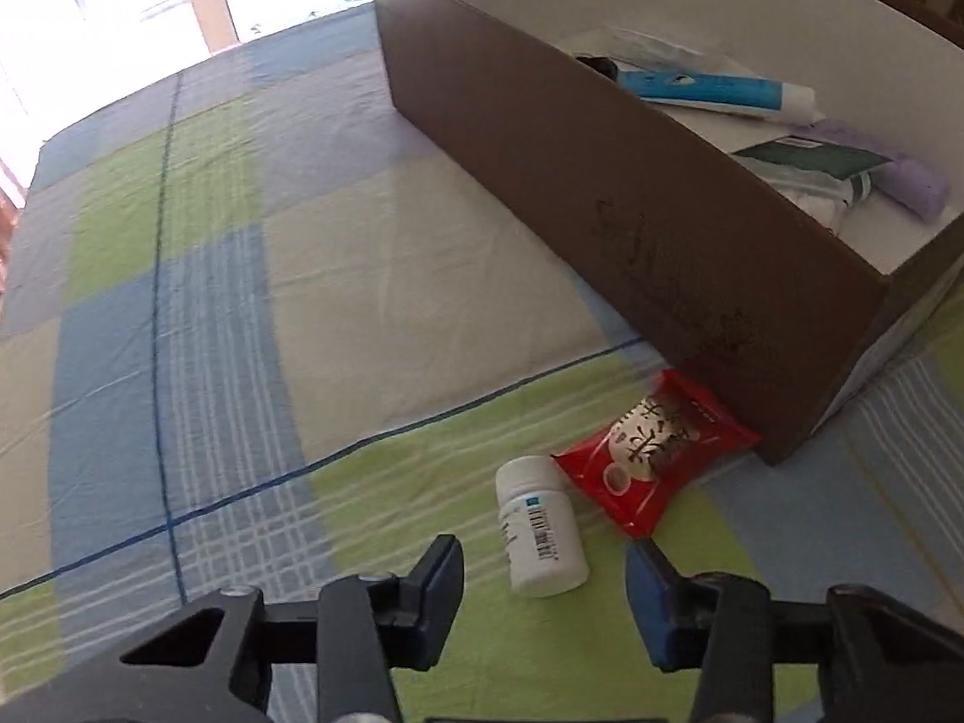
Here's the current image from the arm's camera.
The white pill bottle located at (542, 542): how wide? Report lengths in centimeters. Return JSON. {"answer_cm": 2.6}
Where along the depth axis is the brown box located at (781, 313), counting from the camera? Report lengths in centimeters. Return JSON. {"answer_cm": 19.6}
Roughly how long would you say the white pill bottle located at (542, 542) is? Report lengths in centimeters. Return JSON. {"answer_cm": 5.1}
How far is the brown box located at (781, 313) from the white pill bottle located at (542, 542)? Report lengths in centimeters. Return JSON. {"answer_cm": 11.2}
